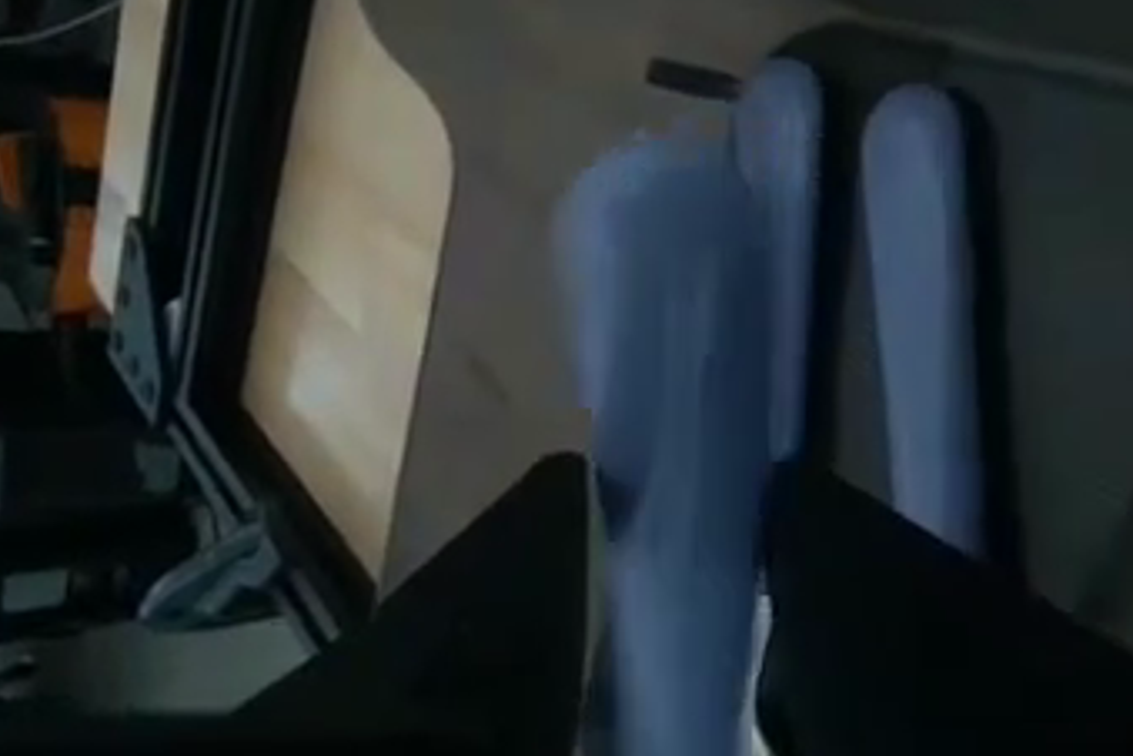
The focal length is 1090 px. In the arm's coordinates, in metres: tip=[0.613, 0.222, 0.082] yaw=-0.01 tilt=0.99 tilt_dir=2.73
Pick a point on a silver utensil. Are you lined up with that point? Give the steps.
Silver utensil: pixel (673, 286)
Going straight down, the gripper lands at: (698, 513)
Offset right in the image ~ 0.004 m
Offset up in the image ~ 0.023 m
Image right, in the arm's axes = (cos(yaw), sin(yaw)) = (cos(-0.01), sin(-0.01)) = (1.000, -0.010)
Image up, in the arm's axes = (-sin(yaw), cos(yaw)) = (0.010, 1.000)
Move = offset right * image right + offset up * image up = 0.004 * (1.000, -0.010) + 0.023 * (0.010, 1.000) = (0.004, 0.023) m
Goal = tip + move = (0.613, 0.222) + (0.004, 0.023) = (0.617, 0.245) m
Distance to move = sqrt(0.004**2 + 0.023**2) = 0.023 m
Lined up (within 0.02 m)? 0.023 >= 0.02, so no
